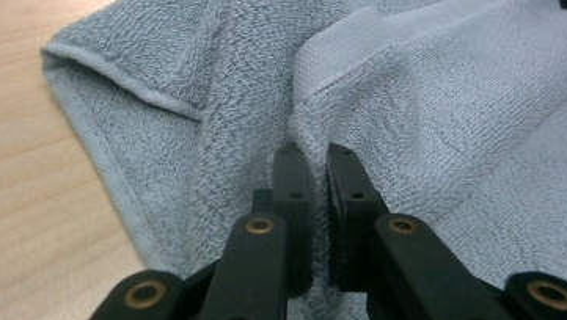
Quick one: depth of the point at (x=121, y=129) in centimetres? 9.8 cm
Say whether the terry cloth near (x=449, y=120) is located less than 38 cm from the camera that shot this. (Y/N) Y
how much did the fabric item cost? Can't tell its price from the photo.
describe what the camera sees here A black two-jaw gripper is pinching a fold of a grayish-blue towel that lies on a light wood-grain surface.
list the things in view towel, gripper jaws, wood-grain surface
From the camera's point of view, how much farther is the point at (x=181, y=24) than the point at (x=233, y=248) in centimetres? 5.9 cm
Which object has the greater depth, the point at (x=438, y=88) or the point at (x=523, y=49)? the point at (x=523, y=49)
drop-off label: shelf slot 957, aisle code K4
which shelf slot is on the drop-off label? It's shelf slot 957.
